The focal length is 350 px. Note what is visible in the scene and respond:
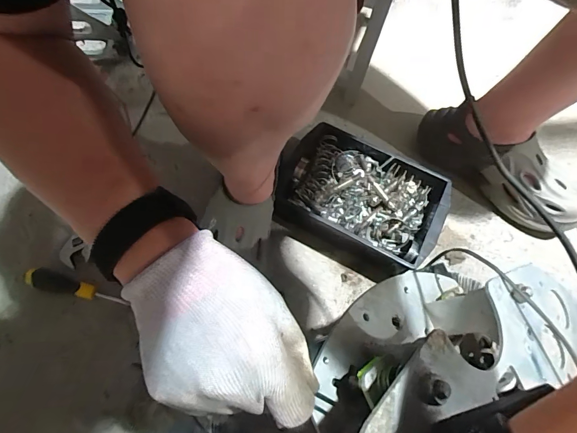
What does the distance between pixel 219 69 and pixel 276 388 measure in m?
0.174

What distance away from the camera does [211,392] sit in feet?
0.591

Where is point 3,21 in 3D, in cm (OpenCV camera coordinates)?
(-18.7, -12.8, 21.8)

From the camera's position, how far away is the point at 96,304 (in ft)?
1.723

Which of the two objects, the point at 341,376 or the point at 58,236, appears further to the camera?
the point at 58,236

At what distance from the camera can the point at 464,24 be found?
0.943 m

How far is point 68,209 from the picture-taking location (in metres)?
0.223

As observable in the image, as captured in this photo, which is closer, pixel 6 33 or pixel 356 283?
pixel 6 33

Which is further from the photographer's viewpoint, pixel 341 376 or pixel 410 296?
pixel 410 296

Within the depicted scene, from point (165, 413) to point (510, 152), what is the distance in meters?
0.645

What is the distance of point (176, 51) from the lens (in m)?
0.182

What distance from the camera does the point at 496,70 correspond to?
932 mm

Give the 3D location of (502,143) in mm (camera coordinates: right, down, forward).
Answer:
(340, -116, 585)

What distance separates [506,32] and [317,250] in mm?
773

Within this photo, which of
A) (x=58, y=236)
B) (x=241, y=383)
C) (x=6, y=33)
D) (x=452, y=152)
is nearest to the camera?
(x=241, y=383)

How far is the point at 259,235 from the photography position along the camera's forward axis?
50.7 cm

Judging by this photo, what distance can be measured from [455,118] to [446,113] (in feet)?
0.079

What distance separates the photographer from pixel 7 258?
51.3 centimetres

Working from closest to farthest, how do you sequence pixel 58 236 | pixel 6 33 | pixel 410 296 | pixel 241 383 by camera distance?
pixel 241 383 < pixel 6 33 < pixel 410 296 < pixel 58 236

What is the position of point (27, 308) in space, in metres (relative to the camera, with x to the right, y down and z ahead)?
(-0.387, 0.137, 0.494)

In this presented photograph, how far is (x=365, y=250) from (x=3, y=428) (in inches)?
22.25

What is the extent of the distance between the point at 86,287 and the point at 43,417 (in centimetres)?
17.4

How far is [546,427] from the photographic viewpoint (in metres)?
0.131
